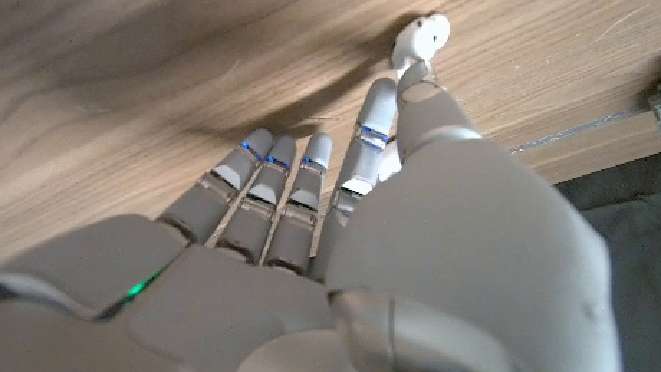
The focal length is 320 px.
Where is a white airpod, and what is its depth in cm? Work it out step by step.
Pixel: (418, 39)
Edge pixels: (404, 27), (433, 56)
Size in pixels = sqrt((433 - 404)**2 + (56 - 27)**2) = 41 px
True size ~ 1.6 cm
Distance from the camera = focal length * true size / size in pixels = 320 * 1.6 / 41 = 12.5 cm
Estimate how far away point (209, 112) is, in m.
0.16
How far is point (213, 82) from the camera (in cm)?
14.4
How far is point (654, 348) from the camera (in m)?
0.47
